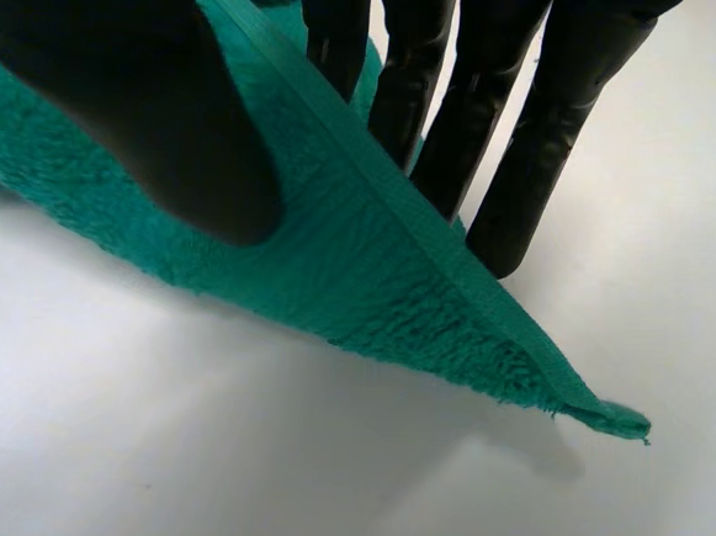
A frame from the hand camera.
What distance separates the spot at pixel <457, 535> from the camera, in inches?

5.2 inches

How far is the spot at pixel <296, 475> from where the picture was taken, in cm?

13.1 centimetres

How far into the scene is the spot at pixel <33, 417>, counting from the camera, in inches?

5.0 inches

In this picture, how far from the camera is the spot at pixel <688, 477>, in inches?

6.1 inches

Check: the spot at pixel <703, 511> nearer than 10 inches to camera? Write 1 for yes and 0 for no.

1

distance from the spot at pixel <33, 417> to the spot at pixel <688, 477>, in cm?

19.4 centimetres

